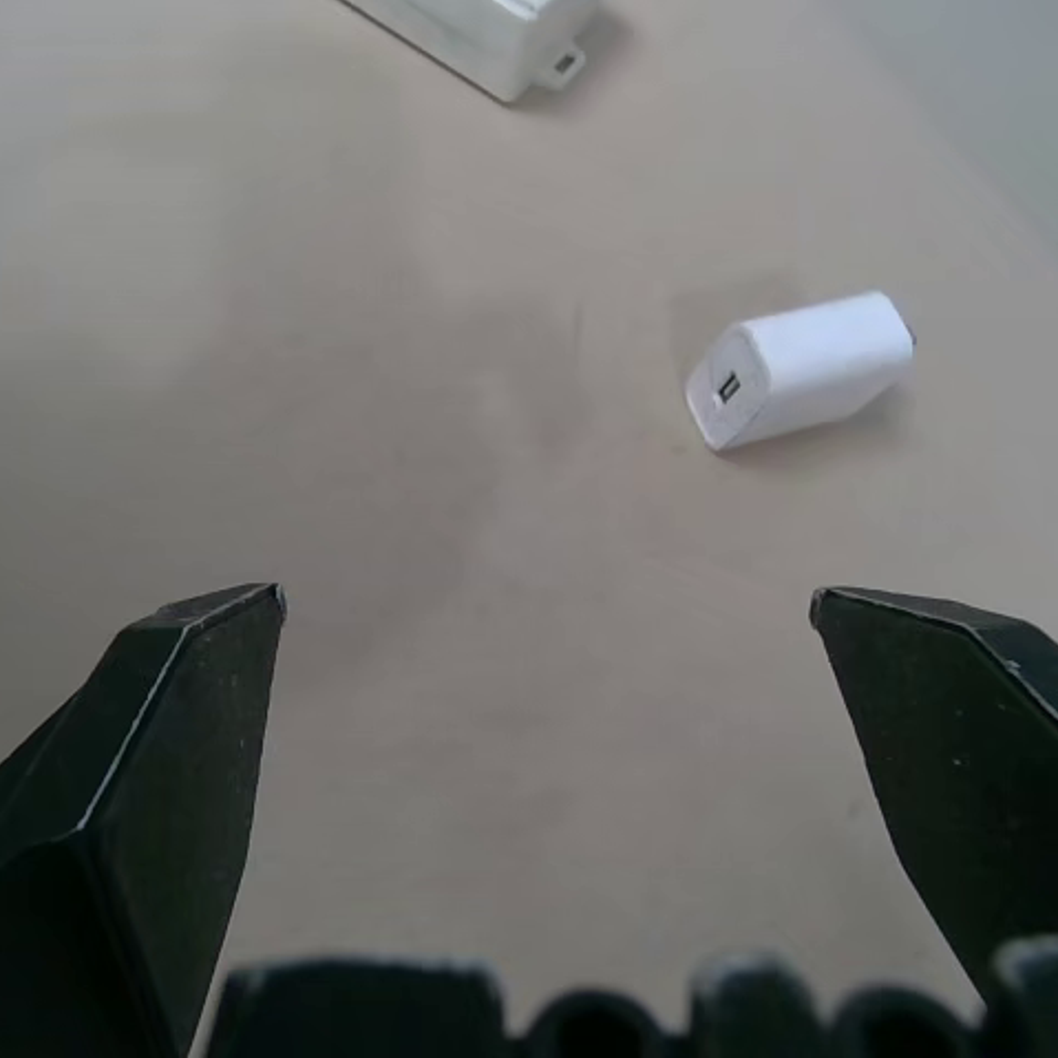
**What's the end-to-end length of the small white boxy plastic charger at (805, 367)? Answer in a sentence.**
Based on the photo, the length of the small white boxy plastic charger at (805, 367) is estimated at 61 millimeters.

